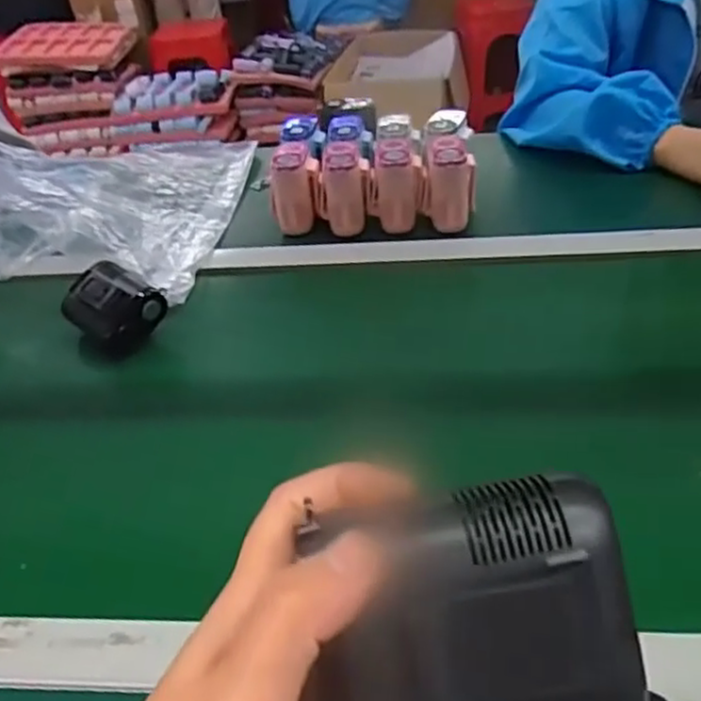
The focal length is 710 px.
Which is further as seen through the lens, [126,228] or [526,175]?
[526,175]

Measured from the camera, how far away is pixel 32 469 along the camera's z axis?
992 mm

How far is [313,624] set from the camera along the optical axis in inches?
6.18

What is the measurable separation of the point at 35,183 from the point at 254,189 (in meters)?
0.278

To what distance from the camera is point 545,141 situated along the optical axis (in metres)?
0.902

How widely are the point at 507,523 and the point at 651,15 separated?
1021 mm

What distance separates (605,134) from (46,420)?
824 mm

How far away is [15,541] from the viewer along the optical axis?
0.978 m

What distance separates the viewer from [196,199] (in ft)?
2.941

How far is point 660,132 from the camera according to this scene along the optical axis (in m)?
0.837

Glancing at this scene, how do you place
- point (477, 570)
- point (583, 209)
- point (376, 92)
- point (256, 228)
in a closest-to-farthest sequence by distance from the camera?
point (477, 570)
point (256, 228)
point (583, 209)
point (376, 92)

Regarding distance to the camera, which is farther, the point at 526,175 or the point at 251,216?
the point at 526,175

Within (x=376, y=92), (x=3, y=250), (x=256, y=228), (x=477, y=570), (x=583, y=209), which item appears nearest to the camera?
(x=477, y=570)

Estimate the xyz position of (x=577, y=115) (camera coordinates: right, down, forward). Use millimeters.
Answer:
(281, -291, 884)

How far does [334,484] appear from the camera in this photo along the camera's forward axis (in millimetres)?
208

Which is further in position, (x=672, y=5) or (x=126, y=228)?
(x=672, y=5)

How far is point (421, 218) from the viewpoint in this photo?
0.791m

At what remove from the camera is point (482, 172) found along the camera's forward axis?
1018mm

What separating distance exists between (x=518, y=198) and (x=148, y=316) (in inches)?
23.03

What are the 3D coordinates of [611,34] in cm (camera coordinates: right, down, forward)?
(36.9, -44.6, 100.6)

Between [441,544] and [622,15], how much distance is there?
3.372 feet

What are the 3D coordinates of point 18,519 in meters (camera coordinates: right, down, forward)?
(-0.456, 0.232, 0.980)

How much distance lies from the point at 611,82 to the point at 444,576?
84.8 cm
